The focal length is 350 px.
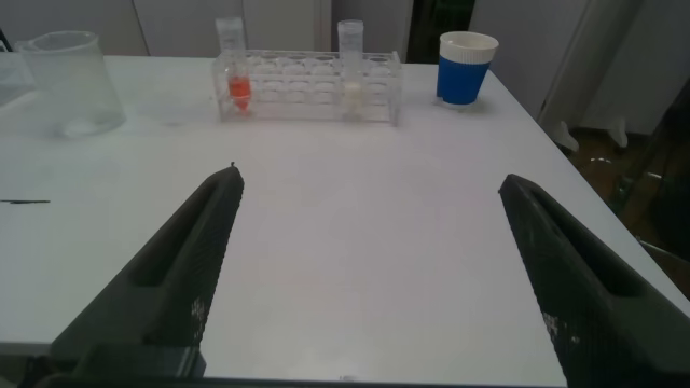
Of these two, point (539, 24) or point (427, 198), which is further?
point (539, 24)

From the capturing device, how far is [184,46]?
4.404ft

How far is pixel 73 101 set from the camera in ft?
1.329

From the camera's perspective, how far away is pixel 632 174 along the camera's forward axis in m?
0.987

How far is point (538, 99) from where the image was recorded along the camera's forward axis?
4.985ft

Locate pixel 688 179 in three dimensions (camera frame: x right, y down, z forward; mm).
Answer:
(1212, -65, 1214)

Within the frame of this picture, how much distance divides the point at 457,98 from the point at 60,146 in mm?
515

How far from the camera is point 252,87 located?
45.8 cm

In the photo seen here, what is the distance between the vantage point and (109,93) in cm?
43.8

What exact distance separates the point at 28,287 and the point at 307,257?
21.3cm

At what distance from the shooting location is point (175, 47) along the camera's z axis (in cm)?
134.9

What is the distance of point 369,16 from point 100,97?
3.151 ft

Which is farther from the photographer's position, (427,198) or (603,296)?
(427,198)

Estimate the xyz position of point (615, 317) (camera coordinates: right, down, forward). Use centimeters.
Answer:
(5.4, 2.4, 6.9)

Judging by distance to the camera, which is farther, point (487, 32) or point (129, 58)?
point (487, 32)

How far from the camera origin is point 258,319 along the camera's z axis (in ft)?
0.811

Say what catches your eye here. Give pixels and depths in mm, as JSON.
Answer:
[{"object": "white tube", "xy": [350, 80], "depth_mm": 449}]

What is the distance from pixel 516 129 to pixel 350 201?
269 mm
